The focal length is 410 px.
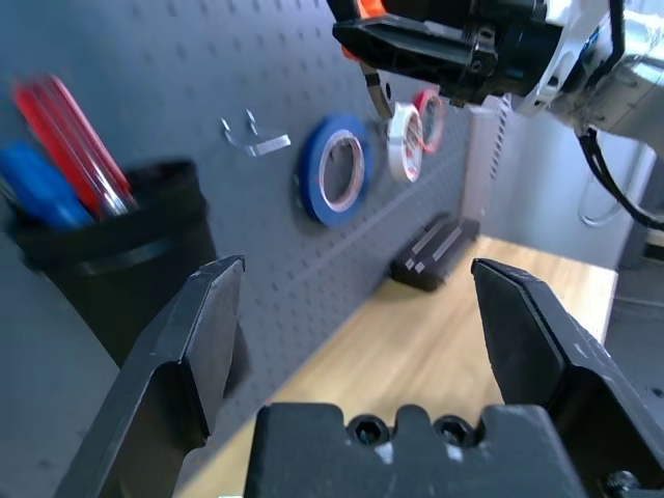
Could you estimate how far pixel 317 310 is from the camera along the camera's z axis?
0.49 metres

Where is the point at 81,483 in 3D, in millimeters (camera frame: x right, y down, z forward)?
(-35, 34, 59)

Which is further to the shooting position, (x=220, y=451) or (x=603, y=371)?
(x=220, y=451)

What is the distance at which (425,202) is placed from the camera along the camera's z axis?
0.69 metres

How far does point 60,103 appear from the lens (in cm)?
20.1

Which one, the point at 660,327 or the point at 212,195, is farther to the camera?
the point at 660,327

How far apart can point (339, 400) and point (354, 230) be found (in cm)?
20.2

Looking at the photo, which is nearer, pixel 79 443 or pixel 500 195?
pixel 79 443

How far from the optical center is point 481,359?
1.615ft

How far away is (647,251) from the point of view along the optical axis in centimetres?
167.7

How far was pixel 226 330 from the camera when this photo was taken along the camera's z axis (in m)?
0.11

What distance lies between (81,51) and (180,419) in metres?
0.22

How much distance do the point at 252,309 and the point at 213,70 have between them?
0.698ft

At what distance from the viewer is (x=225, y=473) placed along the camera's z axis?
0.39 m

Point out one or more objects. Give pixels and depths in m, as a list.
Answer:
- pegboard (157, 72): 0.258 m
- blue tape roll (338, 169): 0.449 m
- black cup (115, 250): 0.163 m
- off-white tape roll (400, 141): 0.457 m

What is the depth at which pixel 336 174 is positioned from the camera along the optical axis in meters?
0.45

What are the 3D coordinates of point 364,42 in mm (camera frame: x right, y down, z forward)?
(20, -118, 233)

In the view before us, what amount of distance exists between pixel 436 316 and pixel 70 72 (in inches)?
19.03
